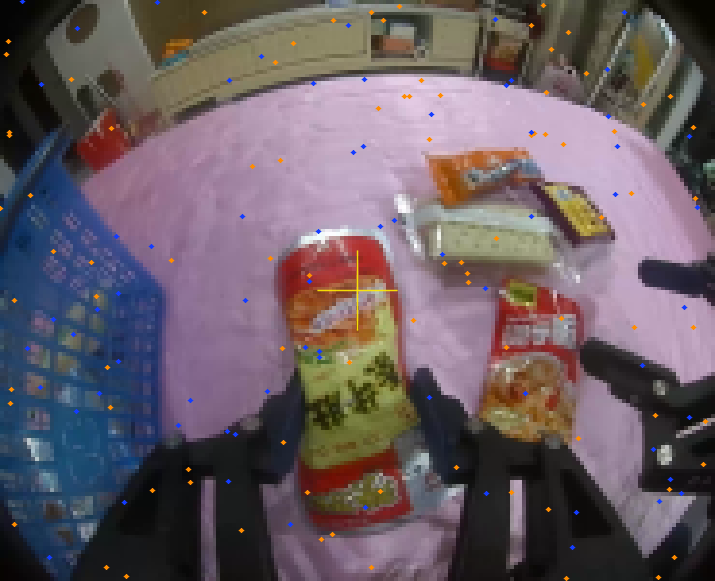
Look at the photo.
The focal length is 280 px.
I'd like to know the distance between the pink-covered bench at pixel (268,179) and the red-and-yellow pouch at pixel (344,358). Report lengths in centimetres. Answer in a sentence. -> In the real scene, the pink-covered bench at pixel (268,179) and the red-and-yellow pouch at pixel (344,358) are separated by 15.1 cm, point to point.
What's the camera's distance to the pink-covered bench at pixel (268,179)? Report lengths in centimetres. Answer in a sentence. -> The pink-covered bench at pixel (268,179) sits 18.4 cm from the camera.
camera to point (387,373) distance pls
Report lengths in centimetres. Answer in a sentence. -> Along the camera's viewing axis, point (387,373) is 10.8 cm out.
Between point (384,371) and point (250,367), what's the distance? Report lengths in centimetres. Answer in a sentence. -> The 3D distance between point (384,371) and point (250,367) comes to 7.2 cm.
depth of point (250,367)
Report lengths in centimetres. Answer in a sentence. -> Looking through the camera, point (250,367) is about 13.3 cm away.
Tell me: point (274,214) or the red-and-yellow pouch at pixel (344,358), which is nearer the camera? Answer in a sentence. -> Point (274,214) and the red-and-yellow pouch at pixel (344,358) differ in depth, and the closer of them is the red-and-yellow pouch at pixel (344,358).
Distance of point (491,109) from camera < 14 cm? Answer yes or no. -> no
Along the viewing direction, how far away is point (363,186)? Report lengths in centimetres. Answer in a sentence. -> The camera's distance to point (363,186) comes out to 17.6 cm.
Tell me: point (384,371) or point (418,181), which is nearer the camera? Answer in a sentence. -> The nearer to the camera, of point (384,371) and point (418,181), is point (384,371).
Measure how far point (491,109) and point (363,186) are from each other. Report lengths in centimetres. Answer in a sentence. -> The estimated distance from point (363,186) to point (491,109) is 19.4 cm.
